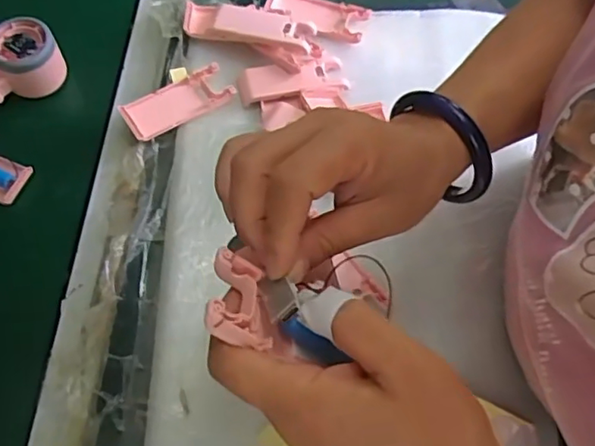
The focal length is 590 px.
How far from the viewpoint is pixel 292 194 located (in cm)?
24.3

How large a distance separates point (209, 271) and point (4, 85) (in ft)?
0.865

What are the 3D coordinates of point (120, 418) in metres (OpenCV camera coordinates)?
(-0.134, 0.148, 0.444)

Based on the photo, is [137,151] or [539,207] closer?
[539,207]

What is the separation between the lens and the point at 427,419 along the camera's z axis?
0.225 meters

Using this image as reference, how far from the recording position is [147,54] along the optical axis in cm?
58.1

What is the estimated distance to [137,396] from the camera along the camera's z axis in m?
0.451

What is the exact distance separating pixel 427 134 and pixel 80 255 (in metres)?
0.320

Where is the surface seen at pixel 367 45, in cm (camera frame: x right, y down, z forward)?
(7.1, -18.2, 59.5)

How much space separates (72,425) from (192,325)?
115mm

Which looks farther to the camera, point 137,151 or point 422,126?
point 137,151

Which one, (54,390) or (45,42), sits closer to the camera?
(54,390)

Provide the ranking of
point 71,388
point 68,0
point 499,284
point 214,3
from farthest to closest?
point 68,0 > point 214,3 > point 499,284 > point 71,388

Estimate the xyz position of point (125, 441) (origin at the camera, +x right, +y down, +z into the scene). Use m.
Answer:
(-0.129, 0.162, 0.437)

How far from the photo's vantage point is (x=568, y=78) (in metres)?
0.284

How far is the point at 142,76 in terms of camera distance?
0.585m

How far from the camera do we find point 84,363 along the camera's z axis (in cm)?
45.1

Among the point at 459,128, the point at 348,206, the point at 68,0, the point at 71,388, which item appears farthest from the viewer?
the point at 68,0

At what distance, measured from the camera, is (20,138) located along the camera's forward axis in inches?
21.80

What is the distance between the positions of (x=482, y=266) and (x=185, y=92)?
1.023ft

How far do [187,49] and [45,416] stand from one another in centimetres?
35.6

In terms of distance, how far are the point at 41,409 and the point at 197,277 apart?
0.508 ft

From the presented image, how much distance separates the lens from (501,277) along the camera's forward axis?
505 millimetres
